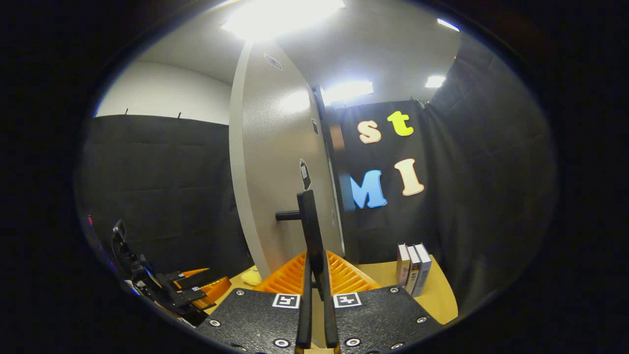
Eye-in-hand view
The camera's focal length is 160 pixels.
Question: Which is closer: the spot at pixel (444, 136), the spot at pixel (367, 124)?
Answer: the spot at pixel (444, 136)

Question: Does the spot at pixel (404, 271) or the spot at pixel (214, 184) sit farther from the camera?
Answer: the spot at pixel (214, 184)

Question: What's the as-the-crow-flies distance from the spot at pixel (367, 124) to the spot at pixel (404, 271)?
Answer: 115.3 cm

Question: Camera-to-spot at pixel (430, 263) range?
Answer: 32.8 cm

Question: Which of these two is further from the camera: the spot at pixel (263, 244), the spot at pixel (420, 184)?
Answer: the spot at pixel (420, 184)

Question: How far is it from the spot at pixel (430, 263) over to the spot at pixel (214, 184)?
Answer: 131.1 cm

